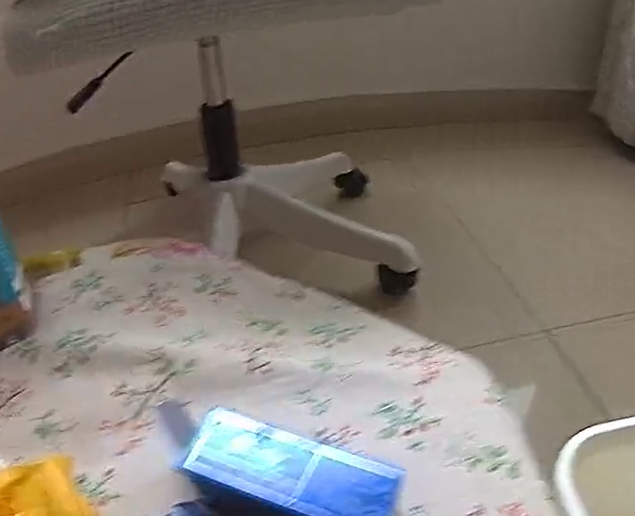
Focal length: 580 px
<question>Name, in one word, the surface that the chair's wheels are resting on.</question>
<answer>Floor</answer>
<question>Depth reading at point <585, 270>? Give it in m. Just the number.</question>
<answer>0.91</answer>
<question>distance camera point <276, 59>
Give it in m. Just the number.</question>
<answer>1.26</answer>
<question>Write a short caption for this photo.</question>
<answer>Floral cloth near a swivel chair</answer>
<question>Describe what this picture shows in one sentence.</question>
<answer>A shiny blue package and a few other colorful items lie on or beside a white floral cloth, with the wheeled base of a swivel chair standing on a tiled floor behind it.</answer>
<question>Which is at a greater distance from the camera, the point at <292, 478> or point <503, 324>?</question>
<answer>point <503, 324></answer>
